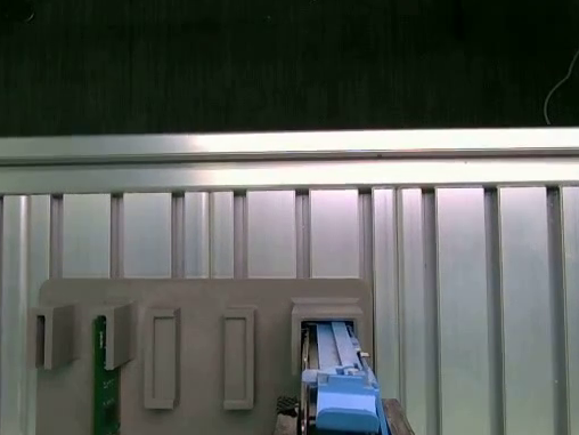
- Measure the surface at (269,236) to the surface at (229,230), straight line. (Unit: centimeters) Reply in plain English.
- Roughly 2.6 cm in a straight line.
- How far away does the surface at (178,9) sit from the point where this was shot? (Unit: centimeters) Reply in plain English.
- The depth is 116.9 cm.
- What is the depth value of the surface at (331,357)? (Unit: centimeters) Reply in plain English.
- That's 18.2 cm.
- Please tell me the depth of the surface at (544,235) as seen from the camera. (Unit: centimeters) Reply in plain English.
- 27.8 cm or so.
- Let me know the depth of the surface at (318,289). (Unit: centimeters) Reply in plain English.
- It's 27.6 cm away.
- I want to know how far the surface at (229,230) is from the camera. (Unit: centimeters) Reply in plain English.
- Around 28.8 cm.
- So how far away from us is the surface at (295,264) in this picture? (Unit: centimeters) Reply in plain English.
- Close to 28.4 cm.
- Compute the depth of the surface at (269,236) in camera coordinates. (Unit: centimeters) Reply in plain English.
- I'd say 28.6 cm.
